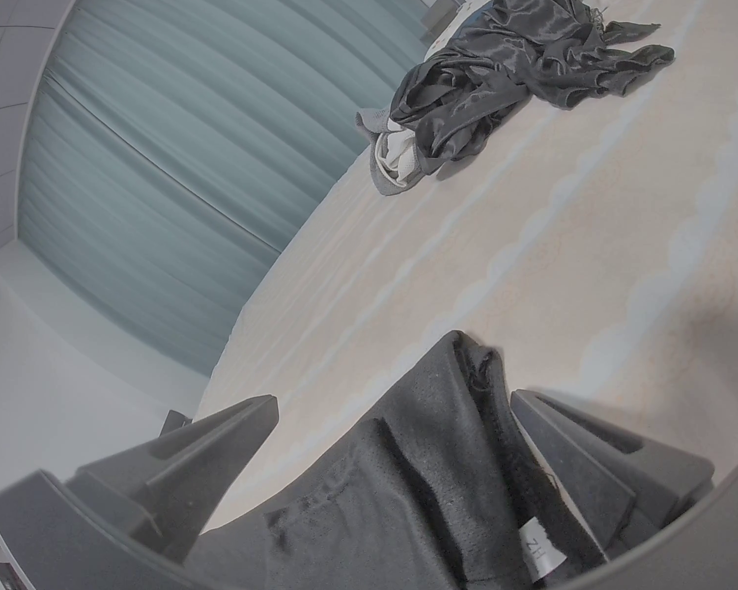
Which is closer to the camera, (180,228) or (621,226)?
(621,226)

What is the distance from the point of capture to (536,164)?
0.147 m

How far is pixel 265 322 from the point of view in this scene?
24.32 inches

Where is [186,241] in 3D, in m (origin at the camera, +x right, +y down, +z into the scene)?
(-1.266, -0.343, 1.527)

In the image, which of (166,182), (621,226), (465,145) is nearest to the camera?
(621,226)

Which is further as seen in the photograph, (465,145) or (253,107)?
(253,107)

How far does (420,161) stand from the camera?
0.769ft

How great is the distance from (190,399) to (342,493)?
265.1cm

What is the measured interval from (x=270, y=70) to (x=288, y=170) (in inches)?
23.14

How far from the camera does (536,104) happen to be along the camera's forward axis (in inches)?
6.89

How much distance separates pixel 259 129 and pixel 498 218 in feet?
5.088

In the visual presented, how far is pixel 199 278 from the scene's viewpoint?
1.691 m

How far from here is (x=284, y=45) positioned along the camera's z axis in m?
0.959

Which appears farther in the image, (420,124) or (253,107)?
(253,107)

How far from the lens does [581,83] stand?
11.5cm

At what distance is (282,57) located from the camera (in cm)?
99.5

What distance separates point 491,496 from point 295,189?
1.602 m

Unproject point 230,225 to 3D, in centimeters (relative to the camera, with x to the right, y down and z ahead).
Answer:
(-90.8, -43.3, 150.8)

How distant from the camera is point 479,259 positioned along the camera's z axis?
154mm

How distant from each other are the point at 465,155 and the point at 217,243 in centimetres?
176.7

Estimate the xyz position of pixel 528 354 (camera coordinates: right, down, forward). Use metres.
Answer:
(0.071, 0.028, 0.101)

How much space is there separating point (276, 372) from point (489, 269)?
32.0 cm

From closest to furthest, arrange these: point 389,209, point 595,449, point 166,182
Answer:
point 595,449, point 389,209, point 166,182
